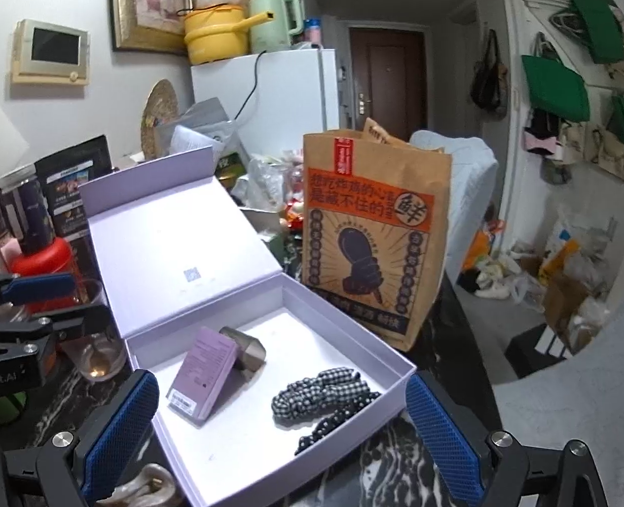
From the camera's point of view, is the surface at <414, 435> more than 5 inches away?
Yes.
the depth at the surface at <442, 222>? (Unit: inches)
11.0 inches.
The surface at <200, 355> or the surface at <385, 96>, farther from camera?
The surface at <385, 96>.
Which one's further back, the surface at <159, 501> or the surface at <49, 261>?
The surface at <49, 261>.
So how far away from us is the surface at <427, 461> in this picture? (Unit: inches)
8.9 inches.
